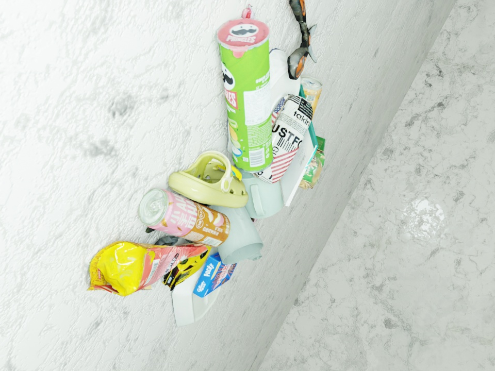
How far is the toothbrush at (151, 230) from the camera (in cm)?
80.4
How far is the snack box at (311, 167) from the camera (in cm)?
114.0
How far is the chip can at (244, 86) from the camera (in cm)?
70.4
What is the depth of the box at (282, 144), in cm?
84.4
